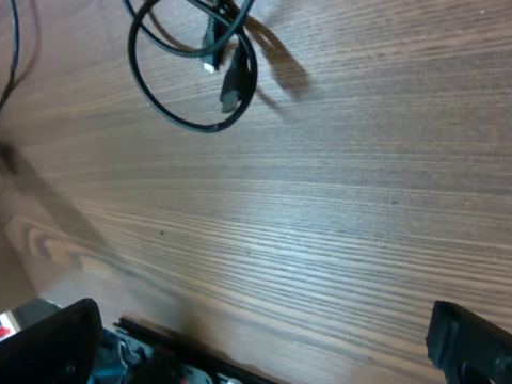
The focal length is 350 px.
Query: What's the minimum gripper opening that fits around the black plug at [237, 83] (millimeters)? Digits only.
Result: 19
Query: What's the distance from my viewpoint to the black plug at [237, 83] (millimeters)? Digits only.
Result: 229
